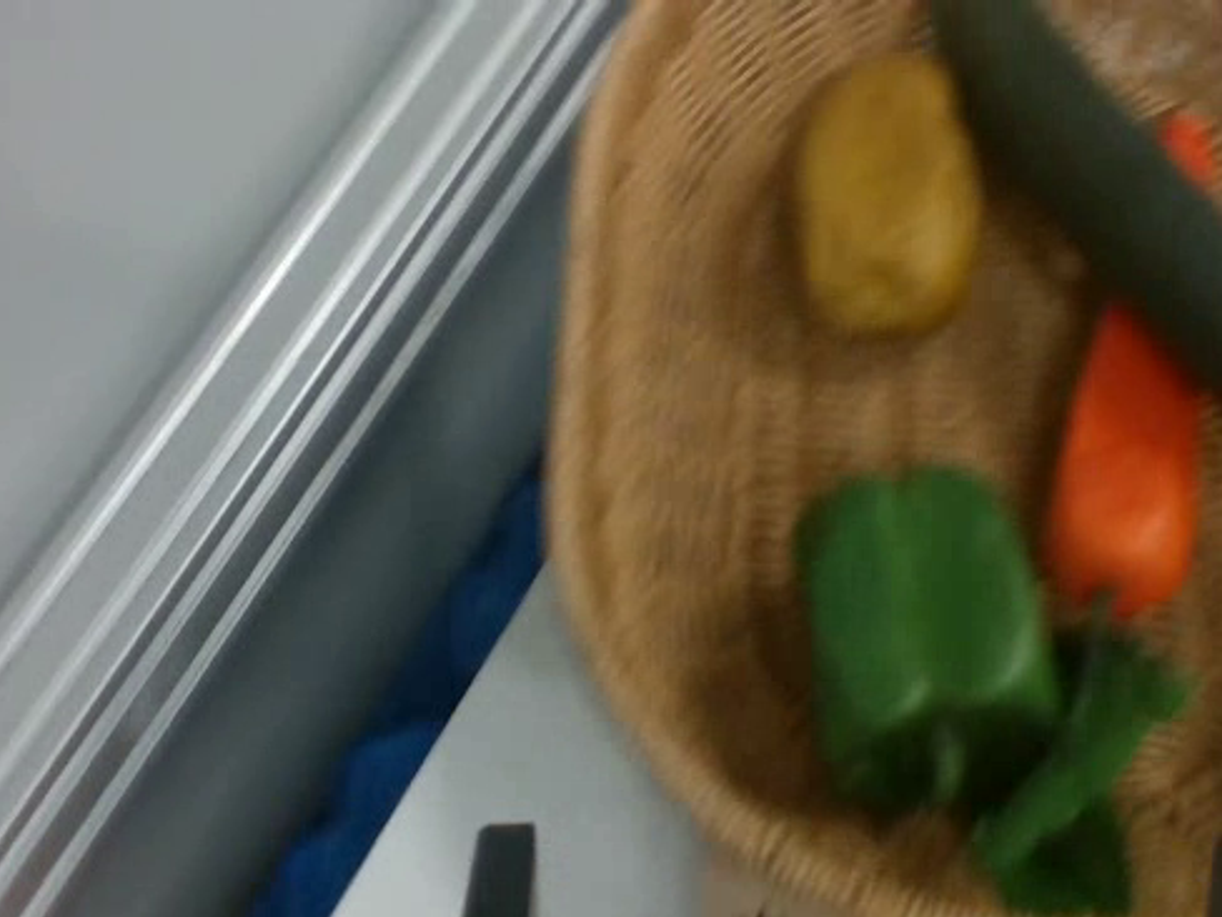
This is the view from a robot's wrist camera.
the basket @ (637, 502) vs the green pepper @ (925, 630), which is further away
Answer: The basket lies farther out.
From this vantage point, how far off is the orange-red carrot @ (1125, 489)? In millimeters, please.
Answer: Maybe 426 mm.
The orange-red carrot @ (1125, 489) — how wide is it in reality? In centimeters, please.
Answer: It's about 3.6 cm across.
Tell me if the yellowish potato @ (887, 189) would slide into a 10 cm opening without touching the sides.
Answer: yes
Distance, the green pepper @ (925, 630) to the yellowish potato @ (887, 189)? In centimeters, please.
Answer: 14.6 cm or so.
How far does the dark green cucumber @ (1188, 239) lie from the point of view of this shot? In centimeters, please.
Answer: About 43.6 cm.
